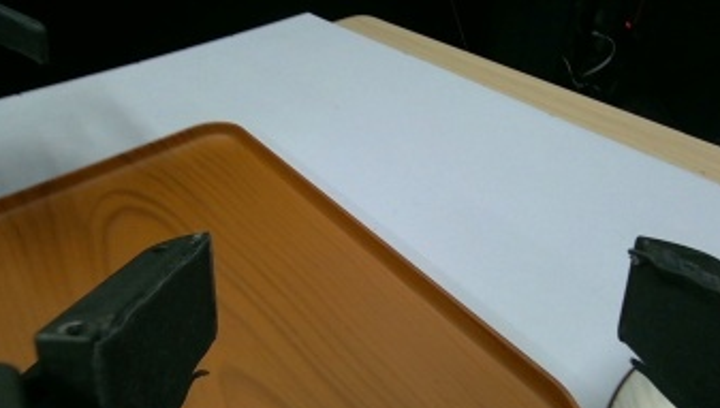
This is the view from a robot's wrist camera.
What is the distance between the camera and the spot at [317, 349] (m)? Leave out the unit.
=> 0.247
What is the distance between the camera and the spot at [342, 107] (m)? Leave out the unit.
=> 0.459
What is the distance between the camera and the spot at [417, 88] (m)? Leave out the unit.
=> 0.483
